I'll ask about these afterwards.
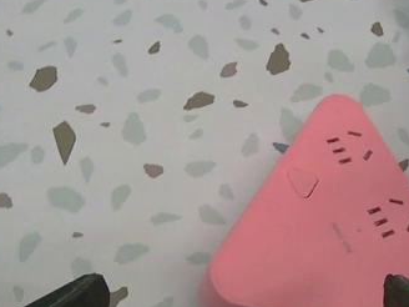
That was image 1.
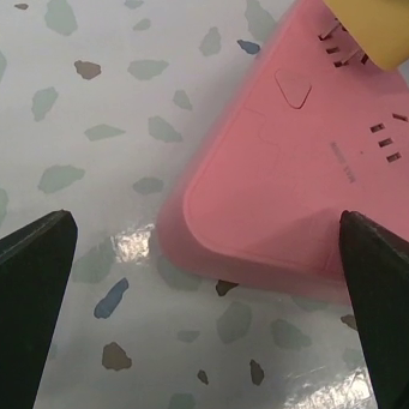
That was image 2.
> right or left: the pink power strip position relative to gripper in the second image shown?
right
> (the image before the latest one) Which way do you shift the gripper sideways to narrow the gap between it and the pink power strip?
right
